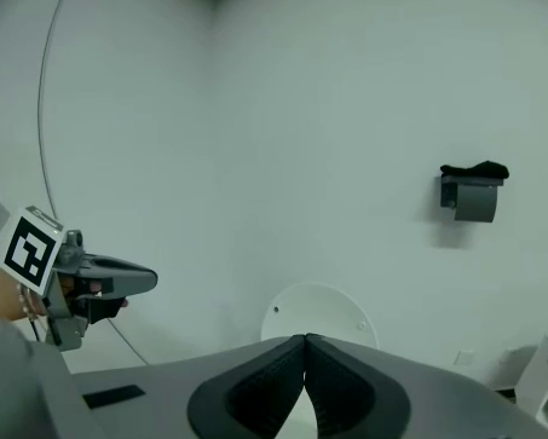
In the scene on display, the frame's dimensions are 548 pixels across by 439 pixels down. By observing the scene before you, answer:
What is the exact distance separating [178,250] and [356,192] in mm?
813

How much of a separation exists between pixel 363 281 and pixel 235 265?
2.348ft

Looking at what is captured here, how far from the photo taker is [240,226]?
990mm

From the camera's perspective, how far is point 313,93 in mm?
676

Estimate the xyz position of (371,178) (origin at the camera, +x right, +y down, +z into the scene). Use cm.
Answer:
(34.7, -15.7, 59.8)

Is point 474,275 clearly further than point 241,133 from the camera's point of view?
No

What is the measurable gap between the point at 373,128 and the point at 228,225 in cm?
84.7

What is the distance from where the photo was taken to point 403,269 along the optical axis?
559mm

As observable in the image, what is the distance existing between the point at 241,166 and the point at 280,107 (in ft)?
1.105

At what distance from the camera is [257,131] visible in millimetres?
853

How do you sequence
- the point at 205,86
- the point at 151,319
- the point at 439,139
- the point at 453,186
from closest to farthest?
the point at 453,186
the point at 439,139
the point at 151,319
the point at 205,86

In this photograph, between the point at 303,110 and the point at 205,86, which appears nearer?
the point at 303,110

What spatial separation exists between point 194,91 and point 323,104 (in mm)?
727

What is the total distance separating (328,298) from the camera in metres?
0.431

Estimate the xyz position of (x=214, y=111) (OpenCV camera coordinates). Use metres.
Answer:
(-0.353, -0.618, 0.998)

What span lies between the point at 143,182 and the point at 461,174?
1.126 m

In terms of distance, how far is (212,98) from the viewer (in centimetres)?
100.0

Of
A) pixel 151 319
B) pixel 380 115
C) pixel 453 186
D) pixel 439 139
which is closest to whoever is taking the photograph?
pixel 453 186

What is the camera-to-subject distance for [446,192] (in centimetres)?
42.8

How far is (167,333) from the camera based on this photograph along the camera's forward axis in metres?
0.699

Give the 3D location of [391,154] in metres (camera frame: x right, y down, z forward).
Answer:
(0.399, -0.241, 0.548)

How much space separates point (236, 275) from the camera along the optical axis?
1.068 metres
